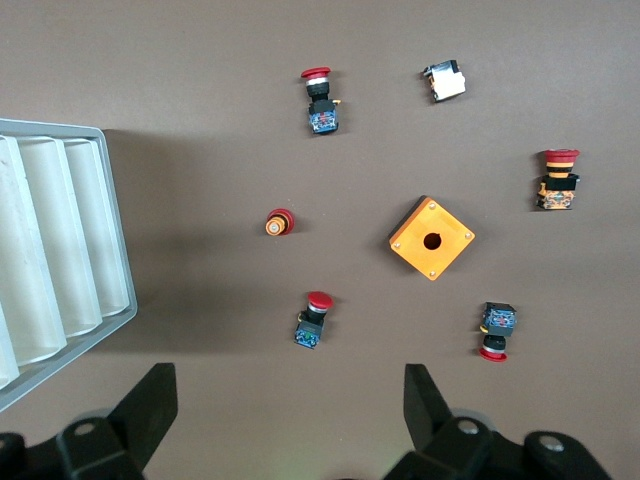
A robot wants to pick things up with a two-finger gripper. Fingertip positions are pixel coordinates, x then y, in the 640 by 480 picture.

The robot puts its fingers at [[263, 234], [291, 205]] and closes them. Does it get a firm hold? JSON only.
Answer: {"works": true}

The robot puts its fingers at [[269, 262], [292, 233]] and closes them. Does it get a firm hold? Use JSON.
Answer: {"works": false, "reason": "slips"}

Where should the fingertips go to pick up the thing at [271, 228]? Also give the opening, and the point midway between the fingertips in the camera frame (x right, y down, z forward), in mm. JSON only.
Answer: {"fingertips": [[266, 241], [293, 203]], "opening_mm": 67, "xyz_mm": [-60, -30, 534]}

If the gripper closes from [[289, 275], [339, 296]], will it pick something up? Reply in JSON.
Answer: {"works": false, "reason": "slips"}

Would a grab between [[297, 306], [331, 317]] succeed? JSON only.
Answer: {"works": true}

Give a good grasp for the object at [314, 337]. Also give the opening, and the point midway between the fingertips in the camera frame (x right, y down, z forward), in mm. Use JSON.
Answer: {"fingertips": [[295, 309], [332, 323]], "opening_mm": 58, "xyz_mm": [-14, 107, 575]}

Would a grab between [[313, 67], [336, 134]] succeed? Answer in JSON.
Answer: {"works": true}

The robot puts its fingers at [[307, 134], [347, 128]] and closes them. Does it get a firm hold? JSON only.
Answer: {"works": true}

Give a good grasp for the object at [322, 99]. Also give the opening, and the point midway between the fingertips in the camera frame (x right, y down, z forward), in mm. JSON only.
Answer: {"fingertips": [[302, 107], [346, 97]], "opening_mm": 59, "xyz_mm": [2, -185, 503]}

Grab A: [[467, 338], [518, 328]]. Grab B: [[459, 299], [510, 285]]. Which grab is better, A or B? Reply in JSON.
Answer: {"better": "A", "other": "misses"}

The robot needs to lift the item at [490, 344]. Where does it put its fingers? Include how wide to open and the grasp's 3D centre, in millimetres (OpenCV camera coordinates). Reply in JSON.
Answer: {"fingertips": [[463, 327], [521, 331]], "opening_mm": 82, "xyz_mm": [243, 123, 553]}

